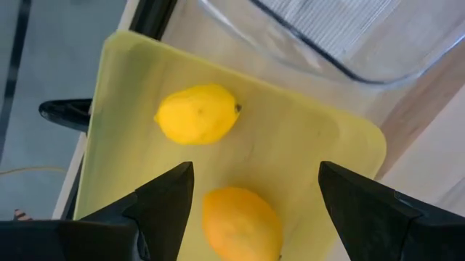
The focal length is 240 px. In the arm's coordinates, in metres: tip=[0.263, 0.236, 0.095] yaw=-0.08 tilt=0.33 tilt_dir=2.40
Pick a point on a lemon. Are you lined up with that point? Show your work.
Lemon: pixel (197, 113)
Where the gripper would land: (277, 138)
Offset right in the image ≈ -0.053 m
Offset up in the image ≈ 0.024 m
Image right, in the arm's axes = (cos(yaw), sin(yaw)) = (cos(-0.08), sin(-0.08)) = (0.997, -0.080)
Image up, in the arm's axes = (-sin(yaw), cos(yaw)) = (0.080, 0.997)
Move = offset right × image right + offset up × image up = -0.053 × (0.997, -0.080) + 0.024 × (0.080, 0.997) = (-0.051, 0.028) m
Target = tip + move = (0.263, 0.236) + (-0.051, 0.028) = (0.212, 0.264) m
Distance to move = √((-0.051)² + 0.028²) = 0.058 m
Lined up (within 0.02 m)? 0.058 ≥ 0.02, so no
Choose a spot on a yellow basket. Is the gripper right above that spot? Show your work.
Yellow basket: pixel (291, 133)
Where the gripper would land: (277, 138)
Offset right in the image ≈ 0.012 m
Offset up in the image ≈ 0.005 m
Image right, in the arm's axes = (cos(yaw), sin(yaw)) = (cos(-0.08), sin(-0.08)) = (0.997, -0.080)
Image up, in the arm's axes = (-sin(yaw), cos(yaw)) = (0.080, 0.997)
Move = offset right × image right + offset up × image up = 0.012 × (0.997, -0.080) + 0.005 × (0.080, 0.997) = (0.012, 0.004) m
Target = tip + move = (0.263, 0.236) + (0.012, 0.004) = (0.275, 0.240) m
Distance to move = √(0.012² + 0.004²) = 0.013 m
Lined up (within 0.02 m)? 0.013 < 0.02, so yes
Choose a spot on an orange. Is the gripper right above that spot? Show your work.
Orange: pixel (241, 222)
Where the gripper would land: (277, 138)
Offset right in the image ≈ -0.021 m
Offset up in the image ≈ -0.058 m
Image right, in the arm's axes = (cos(yaw), sin(yaw)) = (cos(-0.08), sin(-0.08)) = (0.997, -0.080)
Image up, in the arm's axes = (-sin(yaw), cos(yaw)) = (0.080, 0.997)
Move = offset right × image right + offset up × image up = -0.021 × (0.997, -0.080) + (-0.058) × (0.080, 0.997) = (-0.026, -0.056) m
Target = tip + move = (0.263, 0.236) + (-0.026, -0.056) = (0.237, 0.180) m
Distance to move = √((-0.026)² + (-0.056)²) = 0.062 m
Lined up (within 0.02 m)? 0.062 ≥ 0.02, so no
